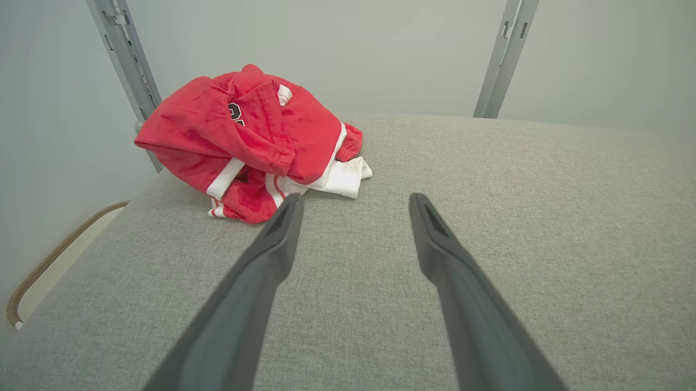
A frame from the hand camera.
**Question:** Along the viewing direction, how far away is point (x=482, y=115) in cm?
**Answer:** 79.0 cm

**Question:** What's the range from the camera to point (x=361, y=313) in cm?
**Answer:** 20.5 cm

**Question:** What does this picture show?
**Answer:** A crumpled piece of red and white fabric lies on a grey textured surface in front of a pale wall, with two dark gripper fingers in the foreground.

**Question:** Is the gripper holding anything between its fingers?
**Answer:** No, it's empty.

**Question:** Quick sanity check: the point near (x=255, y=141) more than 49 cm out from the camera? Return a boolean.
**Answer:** false

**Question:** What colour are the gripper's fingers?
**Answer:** The gripper's fingers are dark grey.

